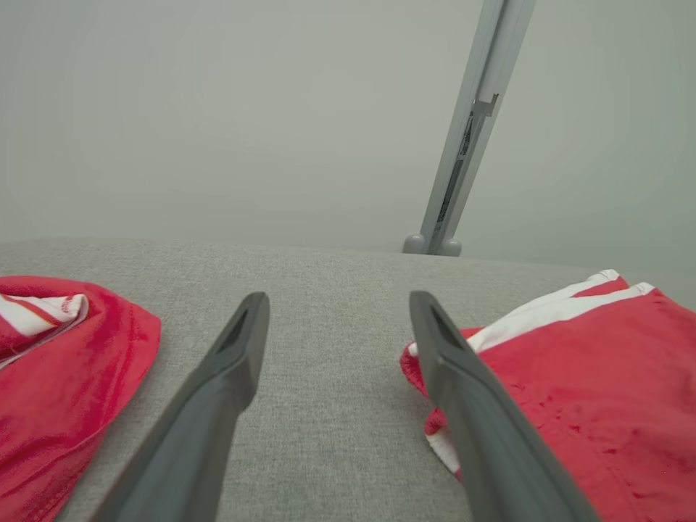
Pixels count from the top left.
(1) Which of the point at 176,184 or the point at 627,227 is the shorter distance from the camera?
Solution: The point at 176,184
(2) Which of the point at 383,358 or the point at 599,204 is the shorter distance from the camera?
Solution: The point at 383,358
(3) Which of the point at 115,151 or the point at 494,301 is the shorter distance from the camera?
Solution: The point at 494,301
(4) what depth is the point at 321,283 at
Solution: 300 millimetres
